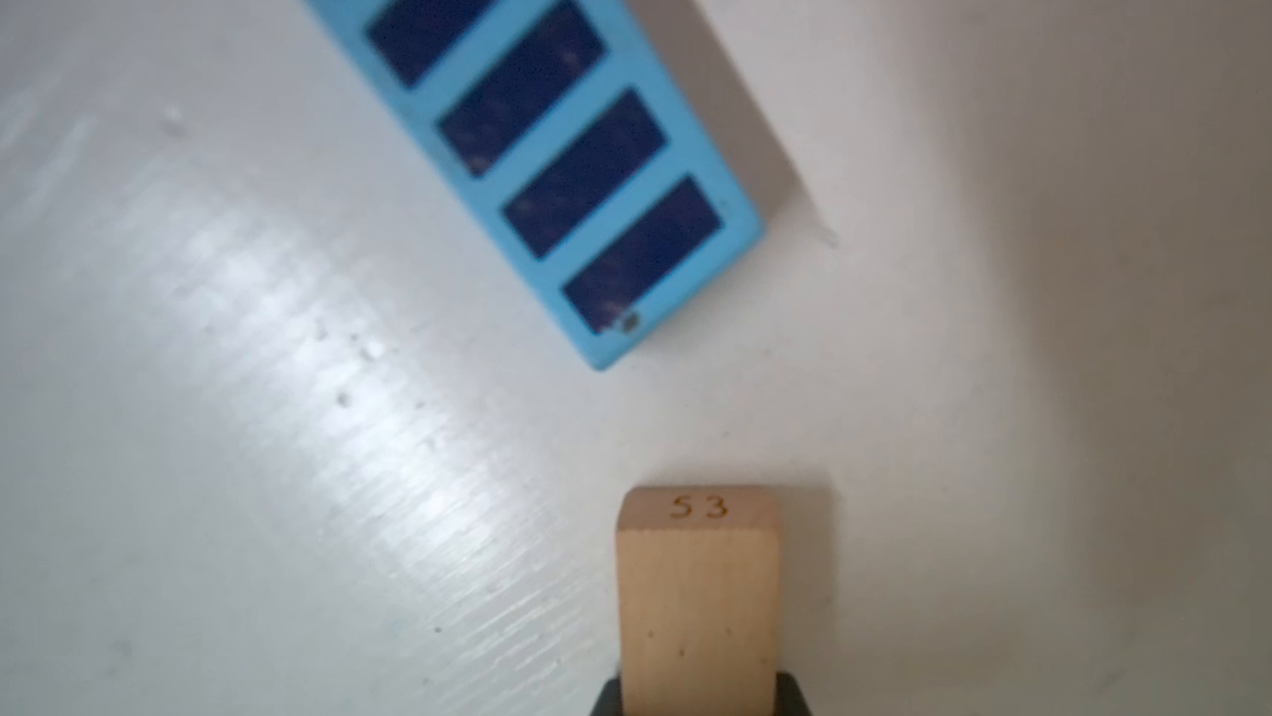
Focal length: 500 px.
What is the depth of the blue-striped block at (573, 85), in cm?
5.7
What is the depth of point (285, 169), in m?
0.071
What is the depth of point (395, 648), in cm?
9.6
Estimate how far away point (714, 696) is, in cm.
7.9
